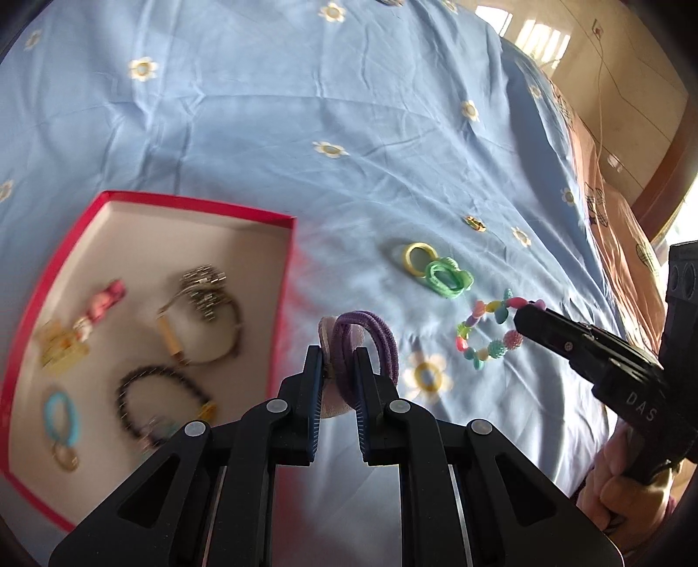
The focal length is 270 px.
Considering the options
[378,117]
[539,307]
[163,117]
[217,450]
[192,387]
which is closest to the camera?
[217,450]

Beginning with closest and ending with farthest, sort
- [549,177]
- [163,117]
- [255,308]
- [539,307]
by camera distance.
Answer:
[539,307], [255,308], [163,117], [549,177]

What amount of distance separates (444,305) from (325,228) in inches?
5.32

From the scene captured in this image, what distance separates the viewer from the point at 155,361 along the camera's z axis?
0.150 m

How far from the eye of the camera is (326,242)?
0.819 ft

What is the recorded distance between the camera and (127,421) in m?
0.118

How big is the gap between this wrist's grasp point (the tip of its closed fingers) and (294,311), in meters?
0.081

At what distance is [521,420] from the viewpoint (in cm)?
18.0

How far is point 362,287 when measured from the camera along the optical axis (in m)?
0.230

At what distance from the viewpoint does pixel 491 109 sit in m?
0.435

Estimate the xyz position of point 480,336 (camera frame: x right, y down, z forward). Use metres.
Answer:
(0.138, 0.048, 0.230)

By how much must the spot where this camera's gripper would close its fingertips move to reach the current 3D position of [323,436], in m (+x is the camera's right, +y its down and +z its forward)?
(-0.008, 0.060, 0.020)

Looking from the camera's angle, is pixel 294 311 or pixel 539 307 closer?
pixel 539 307

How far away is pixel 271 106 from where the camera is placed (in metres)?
0.330

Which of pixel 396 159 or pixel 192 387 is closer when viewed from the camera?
pixel 192 387

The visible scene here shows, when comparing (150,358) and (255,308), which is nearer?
(150,358)

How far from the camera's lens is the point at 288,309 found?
0.203 metres

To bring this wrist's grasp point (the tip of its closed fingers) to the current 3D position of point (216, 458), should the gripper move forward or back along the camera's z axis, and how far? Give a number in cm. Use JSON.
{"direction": "back", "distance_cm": 6.9}

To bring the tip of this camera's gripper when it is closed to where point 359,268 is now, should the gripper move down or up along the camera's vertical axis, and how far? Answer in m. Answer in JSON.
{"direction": "up", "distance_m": 0.052}

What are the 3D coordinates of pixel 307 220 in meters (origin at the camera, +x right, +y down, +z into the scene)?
(-0.028, -0.064, 0.253)

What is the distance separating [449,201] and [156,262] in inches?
14.49

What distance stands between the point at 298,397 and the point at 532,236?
0.491 meters

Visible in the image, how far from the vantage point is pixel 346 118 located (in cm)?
36.1

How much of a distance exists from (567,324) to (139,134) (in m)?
0.504

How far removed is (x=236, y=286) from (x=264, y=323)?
0.040 meters

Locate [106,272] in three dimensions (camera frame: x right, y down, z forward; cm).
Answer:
(-20.0, -1.3, 16.9)
